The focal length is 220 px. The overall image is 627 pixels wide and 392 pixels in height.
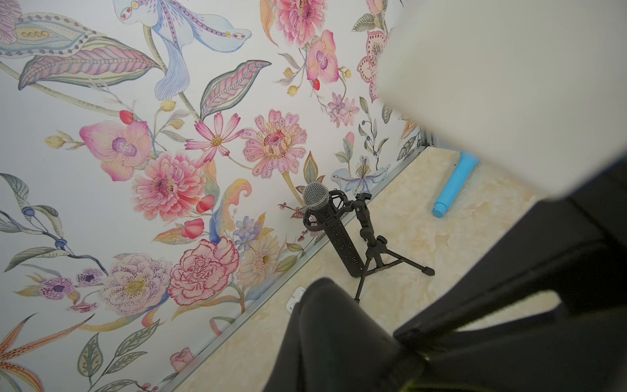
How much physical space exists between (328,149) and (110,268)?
0.49 metres

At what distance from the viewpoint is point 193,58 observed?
361 millimetres

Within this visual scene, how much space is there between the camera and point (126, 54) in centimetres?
31.8

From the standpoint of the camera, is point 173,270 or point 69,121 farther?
point 173,270

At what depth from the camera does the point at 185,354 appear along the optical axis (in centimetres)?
50.8

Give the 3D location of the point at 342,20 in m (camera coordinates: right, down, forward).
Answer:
(0.070, -0.351, 0.483)

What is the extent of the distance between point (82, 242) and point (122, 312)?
14.8 centimetres

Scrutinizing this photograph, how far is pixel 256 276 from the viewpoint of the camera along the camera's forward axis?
0.55 m

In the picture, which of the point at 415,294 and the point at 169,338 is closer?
the point at 415,294

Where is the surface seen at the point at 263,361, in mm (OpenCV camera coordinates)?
(-96, 323, 445)

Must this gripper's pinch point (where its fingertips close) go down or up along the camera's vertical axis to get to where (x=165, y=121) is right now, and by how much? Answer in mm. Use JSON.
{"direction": "up", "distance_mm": 159}

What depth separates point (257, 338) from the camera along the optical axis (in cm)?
47.9

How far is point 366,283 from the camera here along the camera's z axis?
47.7 centimetres

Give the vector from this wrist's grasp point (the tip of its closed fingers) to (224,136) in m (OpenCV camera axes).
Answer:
(-0.163, -0.148, 0.324)

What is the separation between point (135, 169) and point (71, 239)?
0.448ft

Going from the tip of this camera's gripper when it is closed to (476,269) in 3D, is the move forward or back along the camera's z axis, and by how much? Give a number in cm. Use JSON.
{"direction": "back", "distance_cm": 2.7}

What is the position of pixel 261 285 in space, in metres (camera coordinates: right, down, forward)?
(-0.126, 0.226, 0.567)

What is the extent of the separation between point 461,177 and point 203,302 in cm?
67.2

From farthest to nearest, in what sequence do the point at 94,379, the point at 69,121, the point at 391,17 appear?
the point at 391,17
the point at 94,379
the point at 69,121

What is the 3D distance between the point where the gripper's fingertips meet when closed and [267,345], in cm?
45.2

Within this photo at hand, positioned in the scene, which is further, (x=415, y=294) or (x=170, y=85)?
(x=415, y=294)

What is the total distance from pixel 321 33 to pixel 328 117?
16.1cm

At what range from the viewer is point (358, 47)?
0.53 m

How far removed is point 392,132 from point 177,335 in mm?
742

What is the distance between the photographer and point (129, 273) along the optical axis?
39.7 centimetres

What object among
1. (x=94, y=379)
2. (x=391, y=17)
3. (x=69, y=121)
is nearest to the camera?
(x=69, y=121)

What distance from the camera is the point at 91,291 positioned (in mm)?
374
